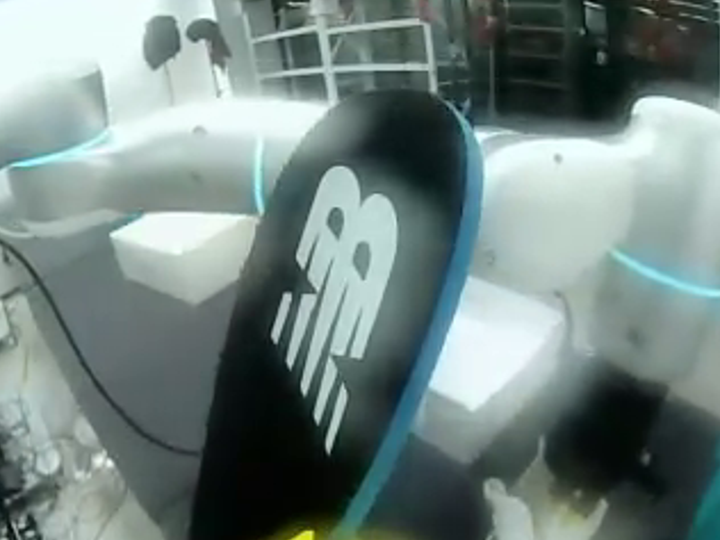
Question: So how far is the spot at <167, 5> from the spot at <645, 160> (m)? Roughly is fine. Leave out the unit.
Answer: 5.1

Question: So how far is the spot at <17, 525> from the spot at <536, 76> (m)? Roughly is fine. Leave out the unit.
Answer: 6.0

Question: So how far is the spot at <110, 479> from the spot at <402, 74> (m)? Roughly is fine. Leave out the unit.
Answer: 3.8

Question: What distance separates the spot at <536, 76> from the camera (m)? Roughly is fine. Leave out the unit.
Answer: 5.1

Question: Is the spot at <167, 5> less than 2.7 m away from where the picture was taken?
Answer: no

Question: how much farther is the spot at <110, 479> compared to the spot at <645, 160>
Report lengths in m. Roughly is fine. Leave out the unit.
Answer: 1.3

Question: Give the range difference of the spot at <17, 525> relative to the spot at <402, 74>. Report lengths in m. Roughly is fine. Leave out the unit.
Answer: -2.7

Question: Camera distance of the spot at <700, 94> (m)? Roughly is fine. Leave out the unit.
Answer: 3.5

